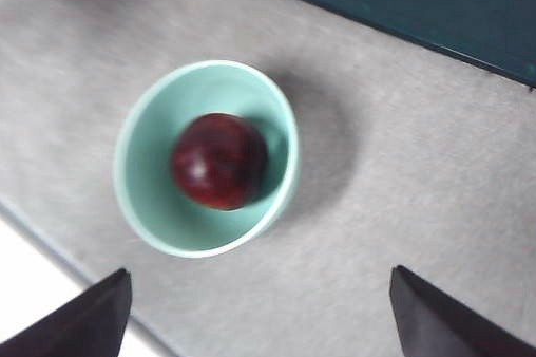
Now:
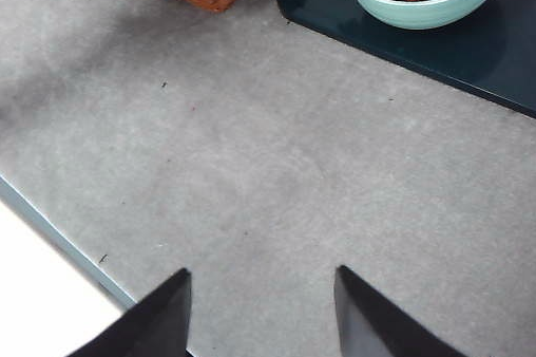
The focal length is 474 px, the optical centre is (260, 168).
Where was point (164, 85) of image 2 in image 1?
[119, 63]
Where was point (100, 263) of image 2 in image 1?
[80, 261]
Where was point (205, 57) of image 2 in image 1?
[159, 28]
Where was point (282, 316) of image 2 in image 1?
[256, 308]
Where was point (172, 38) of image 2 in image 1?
[123, 8]
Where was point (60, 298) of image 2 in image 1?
[44, 296]
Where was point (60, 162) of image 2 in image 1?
[26, 155]
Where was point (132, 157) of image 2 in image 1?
[96, 147]
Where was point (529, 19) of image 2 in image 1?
out of view
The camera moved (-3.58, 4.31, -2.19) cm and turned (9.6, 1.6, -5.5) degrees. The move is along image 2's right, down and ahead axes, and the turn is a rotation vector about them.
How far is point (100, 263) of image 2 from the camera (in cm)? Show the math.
Same point in image 1: (80, 261)
Lens distortion: small
Corrected for the turn = (80, 261) rotated by (-9.6, -1.6, 5.5) degrees = (43, 329)
Parallax in y = 329 - 263 = 66 px
Pixels from centre = 329 - 168 = 161 px
Depth = (focal length * move down - pixels from centre * move ahead) / parallax = (474 * 4.31 - 161 * (-2.19)) / 66 = (2042.94 - (-352.59)) / 66 = 2395.53 / 66 = 36.3 cm
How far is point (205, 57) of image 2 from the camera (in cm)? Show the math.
Same point in image 1: (159, 28)
Lens distortion: small
Corrected for the turn = (159, 28) rotated by (-9.6, -1.6, 5.5) degrees = (159, 101)
Parallax in x = 159 - 205 = -46 px
Pixels from centre = 159 - 260 = -101 px
Depth = (focal length * move right - pixels from centre * move ahead) / parallax = (474 * (-3.58) - (-101) * (-2.19)) / (-46) = (-1696.92 - 221.19) / (-46) = -1918.11 / (-46) = 41.7 cm
